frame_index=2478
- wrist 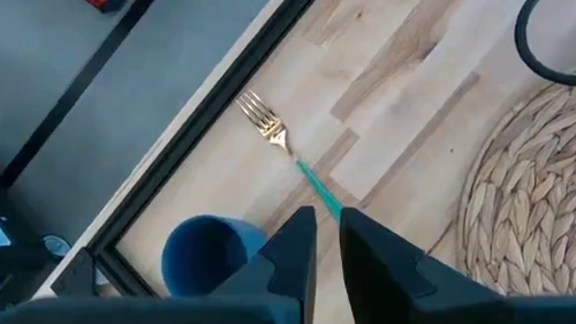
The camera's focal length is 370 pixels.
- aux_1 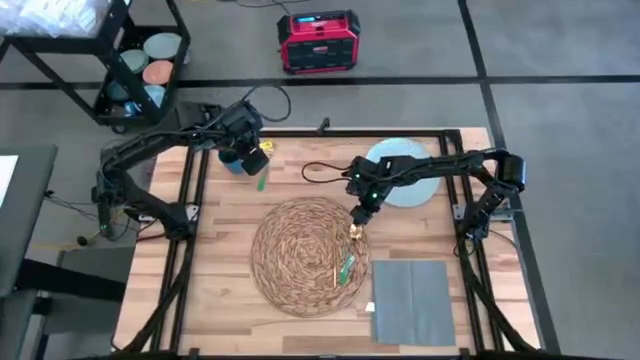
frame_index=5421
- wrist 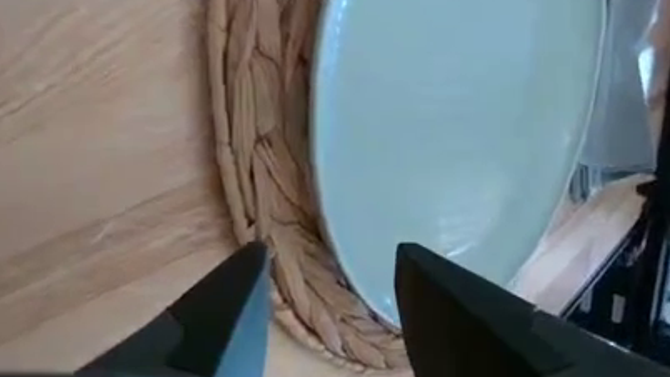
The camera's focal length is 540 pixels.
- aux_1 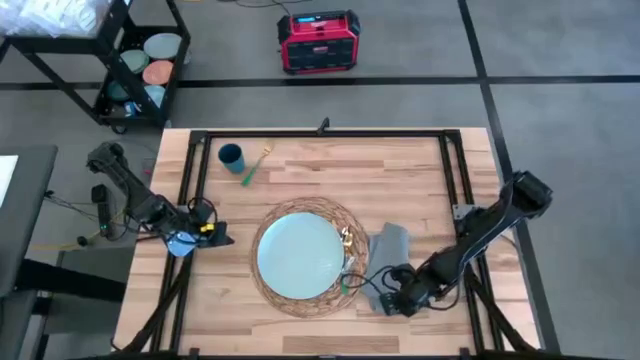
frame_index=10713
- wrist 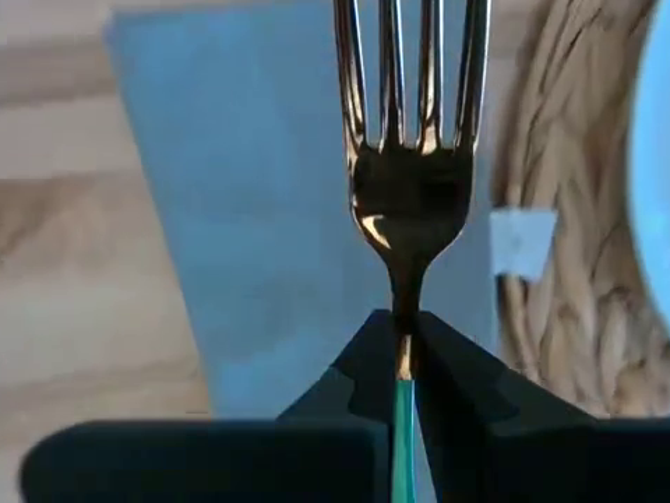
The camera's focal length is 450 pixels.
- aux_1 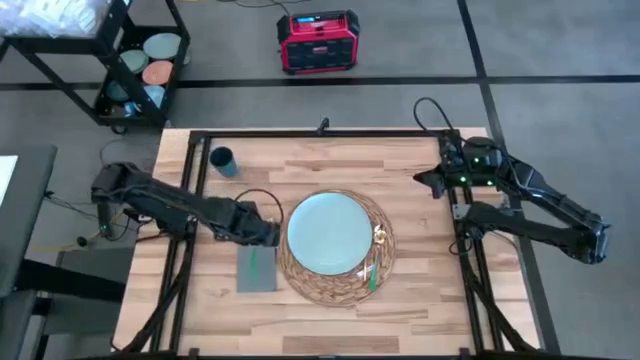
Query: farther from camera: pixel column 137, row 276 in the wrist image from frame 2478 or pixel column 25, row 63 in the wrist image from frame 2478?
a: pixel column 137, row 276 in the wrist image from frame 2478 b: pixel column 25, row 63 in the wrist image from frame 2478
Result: b
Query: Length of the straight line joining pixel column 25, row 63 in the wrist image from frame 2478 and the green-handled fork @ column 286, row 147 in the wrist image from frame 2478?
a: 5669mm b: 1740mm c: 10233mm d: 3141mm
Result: b
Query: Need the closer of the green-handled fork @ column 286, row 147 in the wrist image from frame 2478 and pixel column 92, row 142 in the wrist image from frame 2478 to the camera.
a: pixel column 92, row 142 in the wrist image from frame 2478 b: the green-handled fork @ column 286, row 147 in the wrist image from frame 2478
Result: b
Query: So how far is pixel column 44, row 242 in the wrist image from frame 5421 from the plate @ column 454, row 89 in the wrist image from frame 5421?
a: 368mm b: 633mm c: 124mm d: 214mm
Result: d
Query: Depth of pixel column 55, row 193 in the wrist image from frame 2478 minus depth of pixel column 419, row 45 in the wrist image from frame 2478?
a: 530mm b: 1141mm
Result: b
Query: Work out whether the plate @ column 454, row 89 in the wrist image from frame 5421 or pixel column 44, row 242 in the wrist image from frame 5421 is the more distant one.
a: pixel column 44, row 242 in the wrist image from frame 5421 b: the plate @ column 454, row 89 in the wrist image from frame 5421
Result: b
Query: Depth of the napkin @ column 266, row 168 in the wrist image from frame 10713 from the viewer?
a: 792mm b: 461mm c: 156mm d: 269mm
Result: c
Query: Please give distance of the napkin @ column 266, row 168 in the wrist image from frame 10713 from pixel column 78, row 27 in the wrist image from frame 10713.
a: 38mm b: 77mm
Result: b
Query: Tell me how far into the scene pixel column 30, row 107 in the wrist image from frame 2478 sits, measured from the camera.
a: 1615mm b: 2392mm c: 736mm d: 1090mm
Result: a
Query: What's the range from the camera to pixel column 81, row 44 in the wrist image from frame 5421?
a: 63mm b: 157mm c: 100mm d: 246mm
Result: b
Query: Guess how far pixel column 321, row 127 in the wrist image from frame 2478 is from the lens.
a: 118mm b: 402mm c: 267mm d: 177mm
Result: b
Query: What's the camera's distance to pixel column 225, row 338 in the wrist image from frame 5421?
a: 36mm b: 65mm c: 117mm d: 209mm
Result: b
